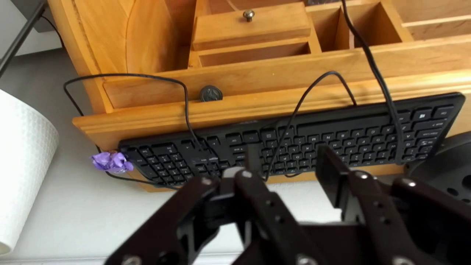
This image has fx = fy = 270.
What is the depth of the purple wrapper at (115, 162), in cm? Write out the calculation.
Real span: about 6.2 cm
Opposite edges: (92, 161), (131, 163)
Apparent span = sqrt((131 - 92)^2 + (163 - 161)^2) = 39 px
Distance = focal length * real span / apparent span = 270 * 6.2 / 39 = 42.9 cm
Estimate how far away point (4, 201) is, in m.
0.434
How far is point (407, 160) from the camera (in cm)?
40.6
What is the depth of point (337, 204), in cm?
13.8
